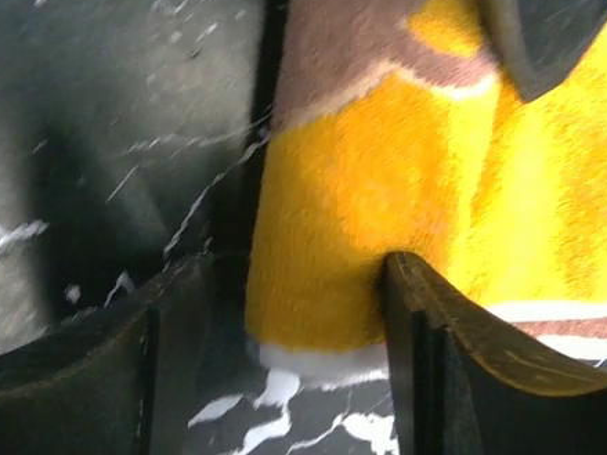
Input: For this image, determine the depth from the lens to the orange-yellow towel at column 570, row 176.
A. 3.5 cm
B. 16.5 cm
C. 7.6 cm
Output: B. 16.5 cm
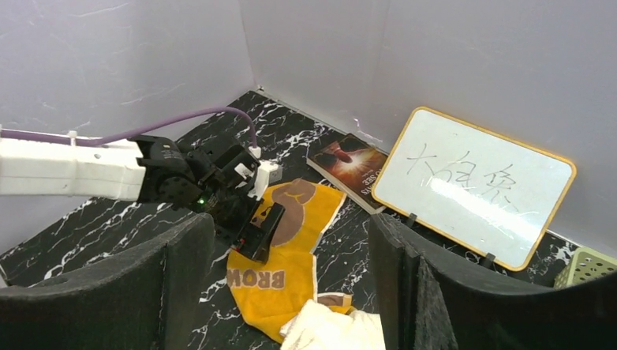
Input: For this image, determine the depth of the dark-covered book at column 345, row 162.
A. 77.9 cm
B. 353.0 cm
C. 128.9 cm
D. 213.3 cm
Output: A. 77.9 cm
